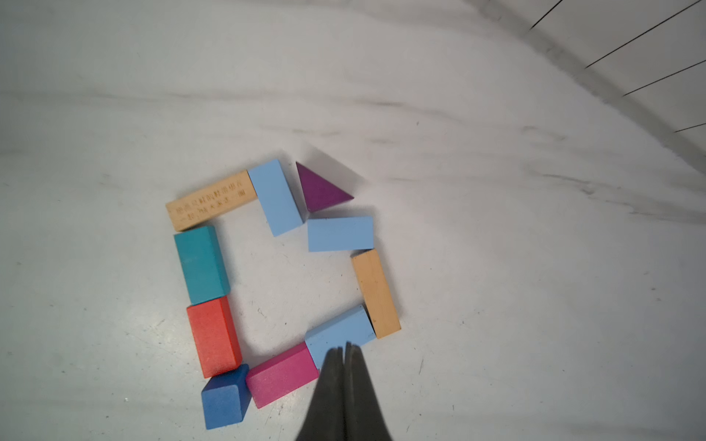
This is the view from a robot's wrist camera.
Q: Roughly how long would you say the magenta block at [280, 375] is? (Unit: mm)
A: about 57 mm
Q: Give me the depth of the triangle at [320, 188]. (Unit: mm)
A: about 206 mm
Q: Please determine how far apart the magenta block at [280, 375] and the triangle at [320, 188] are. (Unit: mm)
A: about 156 mm
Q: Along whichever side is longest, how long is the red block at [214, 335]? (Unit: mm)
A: about 58 mm
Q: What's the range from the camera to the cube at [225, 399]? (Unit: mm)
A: about 194 mm
